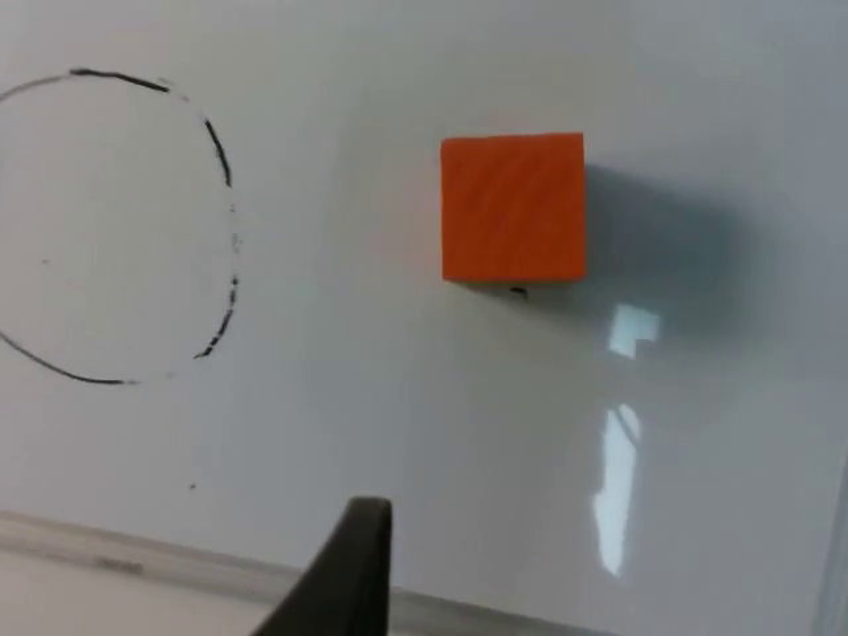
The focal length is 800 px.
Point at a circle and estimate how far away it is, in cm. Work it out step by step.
Location: (121, 225)
Endpoints: (119, 73), (119, 384)
Size in the image = 384 - 73 = 311 px
Real size ~ 13.1 cm
Depth = focal length * real size / size in the image = 800 * 13.1 / 311 = 33.7 cm
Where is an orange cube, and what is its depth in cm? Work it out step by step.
Location: (513, 204)
Endpoints: (442, 213), (586, 210)
Size in the image = sqrt((586 - 442)**2 + (213 - 210)**2) = 144 px
Real size ~ 4.7 cm
Depth = focal length * real size / size in the image = 800 * 4.7 / 144 = 26.1 cm
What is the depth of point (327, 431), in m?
0.33
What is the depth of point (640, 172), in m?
0.31
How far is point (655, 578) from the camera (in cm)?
32.0
